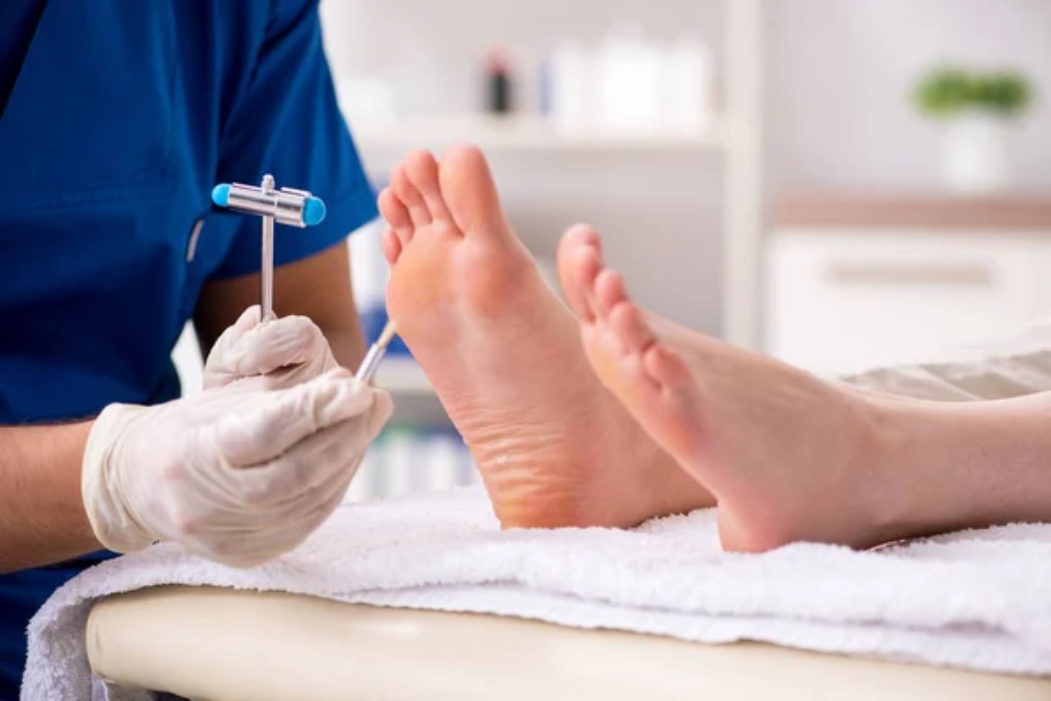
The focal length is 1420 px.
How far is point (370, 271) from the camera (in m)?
3.010
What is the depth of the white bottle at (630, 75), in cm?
297.5
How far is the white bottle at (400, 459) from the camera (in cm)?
300.0
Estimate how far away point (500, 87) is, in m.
3.104
